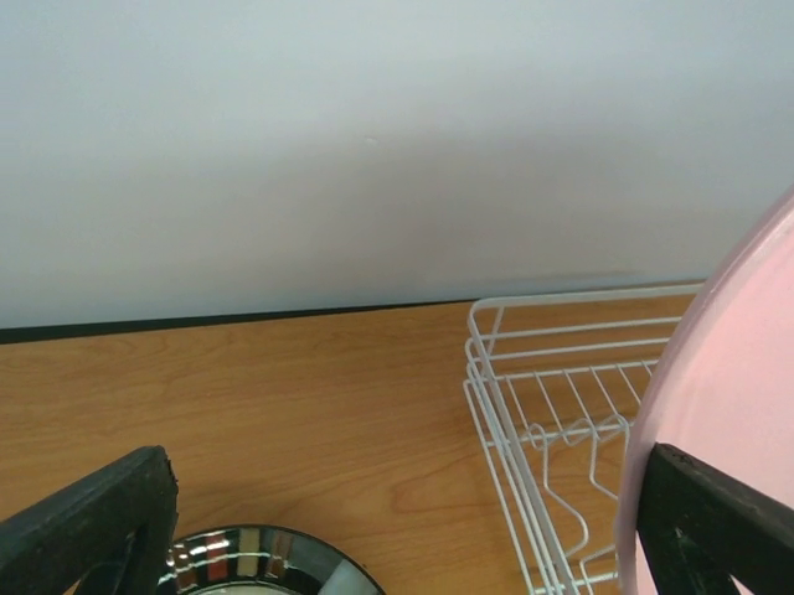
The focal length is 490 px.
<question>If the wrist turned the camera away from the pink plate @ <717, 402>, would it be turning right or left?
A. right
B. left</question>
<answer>B. left</answer>
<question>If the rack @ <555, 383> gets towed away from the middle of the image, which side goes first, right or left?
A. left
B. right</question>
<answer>B. right</answer>
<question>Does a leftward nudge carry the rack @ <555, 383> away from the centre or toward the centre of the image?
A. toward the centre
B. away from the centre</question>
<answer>A. toward the centre</answer>
